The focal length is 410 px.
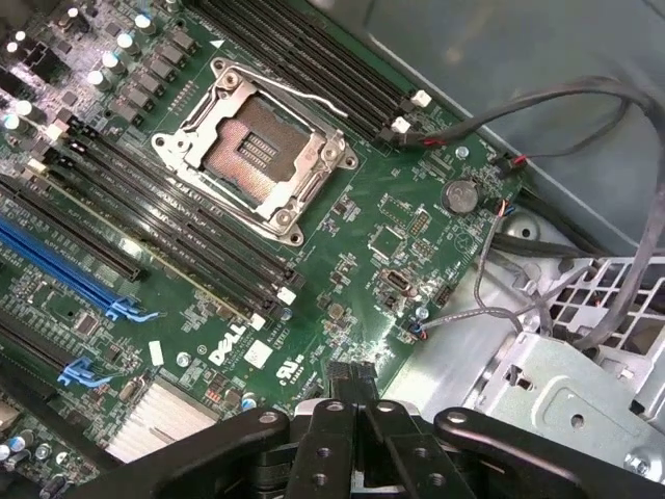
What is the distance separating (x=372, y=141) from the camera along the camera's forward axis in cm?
23.9

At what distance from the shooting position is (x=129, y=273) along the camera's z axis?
0.22 meters

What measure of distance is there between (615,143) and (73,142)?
0.903 ft

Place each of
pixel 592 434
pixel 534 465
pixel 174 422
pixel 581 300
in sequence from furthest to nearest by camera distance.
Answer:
pixel 581 300 > pixel 174 422 > pixel 592 434 > pixel 534 465

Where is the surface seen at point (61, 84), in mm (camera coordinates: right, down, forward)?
(-151, -95, 226)

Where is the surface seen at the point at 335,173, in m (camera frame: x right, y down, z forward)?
(0.002, -0.048, 0.243)

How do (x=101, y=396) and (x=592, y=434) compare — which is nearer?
(x=592, y=434)

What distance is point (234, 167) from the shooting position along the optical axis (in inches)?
9.18

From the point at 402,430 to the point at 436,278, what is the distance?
161mm

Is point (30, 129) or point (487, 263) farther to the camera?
point (487, 263)

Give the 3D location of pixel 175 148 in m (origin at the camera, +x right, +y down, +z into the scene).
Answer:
(-0.087, -0.059, 0.226)

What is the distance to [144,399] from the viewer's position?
0.22 metres

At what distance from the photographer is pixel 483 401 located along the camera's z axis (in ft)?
0.58

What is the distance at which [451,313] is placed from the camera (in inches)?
10.11

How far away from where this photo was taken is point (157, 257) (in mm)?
226

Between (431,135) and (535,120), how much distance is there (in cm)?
5.8

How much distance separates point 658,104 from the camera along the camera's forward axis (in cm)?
16.0

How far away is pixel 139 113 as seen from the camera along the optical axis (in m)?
0.23

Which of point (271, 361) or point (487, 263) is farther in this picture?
point (487, 263)

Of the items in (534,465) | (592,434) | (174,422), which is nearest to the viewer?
(534,465)

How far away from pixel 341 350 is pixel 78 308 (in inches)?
5.89

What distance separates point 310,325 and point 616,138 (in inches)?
7.21

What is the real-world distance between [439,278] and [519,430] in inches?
6.20
